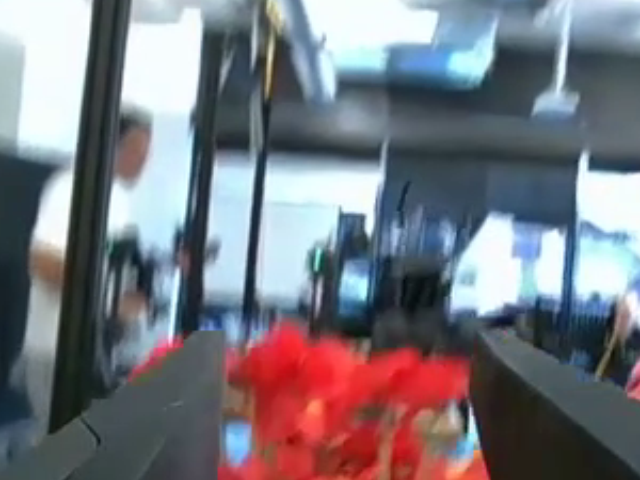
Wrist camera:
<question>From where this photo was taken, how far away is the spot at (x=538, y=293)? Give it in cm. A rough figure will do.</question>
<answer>~434 cm</answer>
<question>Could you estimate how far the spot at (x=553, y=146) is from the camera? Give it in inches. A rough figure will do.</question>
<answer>~174 in</answer>
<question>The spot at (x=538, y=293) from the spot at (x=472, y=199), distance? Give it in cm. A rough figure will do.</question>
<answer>~71 cm</answer>
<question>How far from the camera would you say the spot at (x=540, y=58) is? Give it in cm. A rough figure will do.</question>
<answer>~448 cm</answer>
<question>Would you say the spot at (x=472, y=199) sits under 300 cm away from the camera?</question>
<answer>no</answer>
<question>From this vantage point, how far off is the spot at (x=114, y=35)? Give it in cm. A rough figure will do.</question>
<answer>~81 cm</answer>
